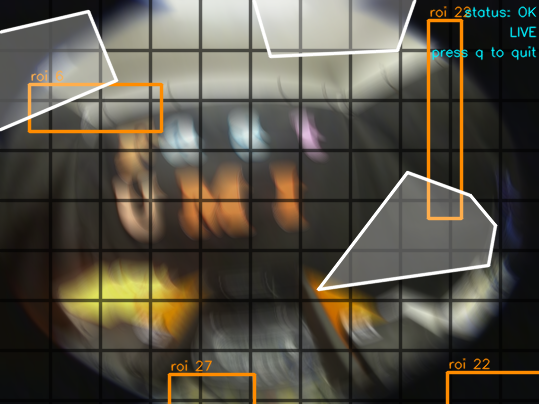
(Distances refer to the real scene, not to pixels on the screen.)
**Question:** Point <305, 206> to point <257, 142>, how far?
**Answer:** 52.6 cm

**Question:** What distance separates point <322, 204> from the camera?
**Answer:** 108.4 cm

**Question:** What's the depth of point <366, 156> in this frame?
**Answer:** 105.9 cm

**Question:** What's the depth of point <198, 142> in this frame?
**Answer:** 95.8 cm

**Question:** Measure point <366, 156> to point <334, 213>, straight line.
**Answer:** 49.4 cm

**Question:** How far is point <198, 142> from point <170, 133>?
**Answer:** 21.7 cm

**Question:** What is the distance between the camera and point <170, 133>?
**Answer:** 92.2 cm

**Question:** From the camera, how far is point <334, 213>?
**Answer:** 108.6 cm

